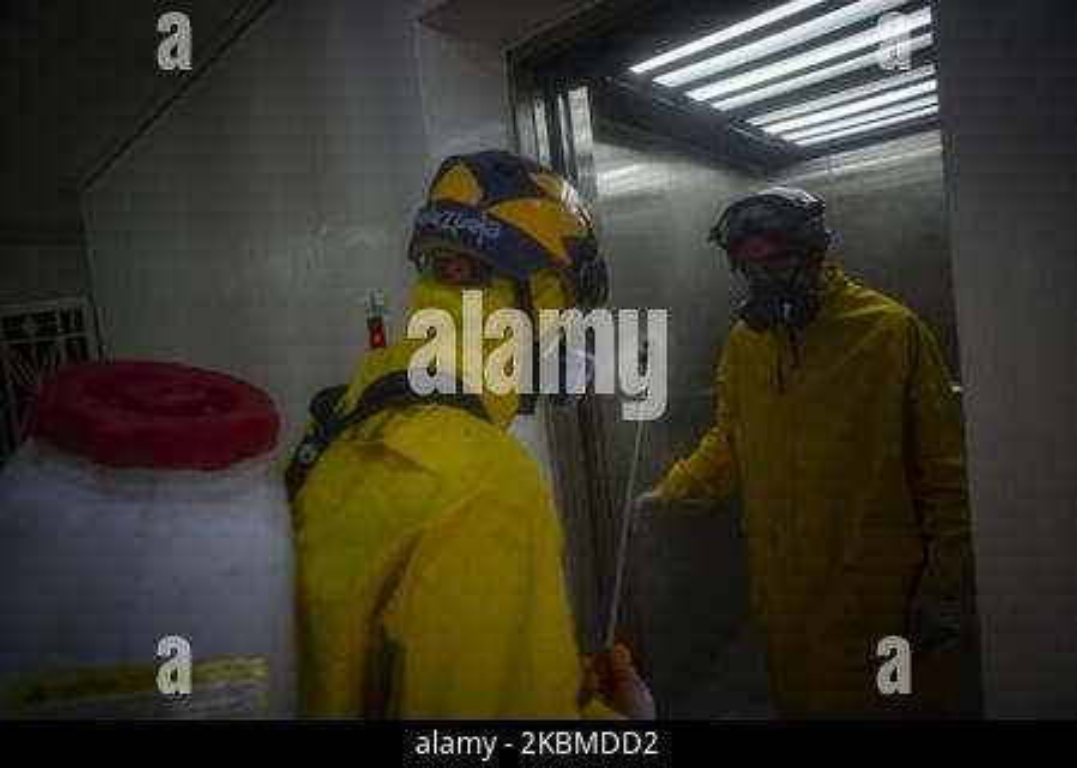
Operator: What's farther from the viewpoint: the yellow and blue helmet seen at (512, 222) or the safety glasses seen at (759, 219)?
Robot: The safety glasses.
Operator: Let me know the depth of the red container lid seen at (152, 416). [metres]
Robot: 0.689 metres.
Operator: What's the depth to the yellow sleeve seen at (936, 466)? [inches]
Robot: 47.7 inches.
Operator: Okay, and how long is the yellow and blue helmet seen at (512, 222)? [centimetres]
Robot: 25.9 centimetres.
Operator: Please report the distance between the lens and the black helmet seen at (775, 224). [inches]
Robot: 53.4 inches.
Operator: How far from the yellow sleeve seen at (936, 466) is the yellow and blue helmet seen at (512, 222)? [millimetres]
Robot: 862 millimetres.
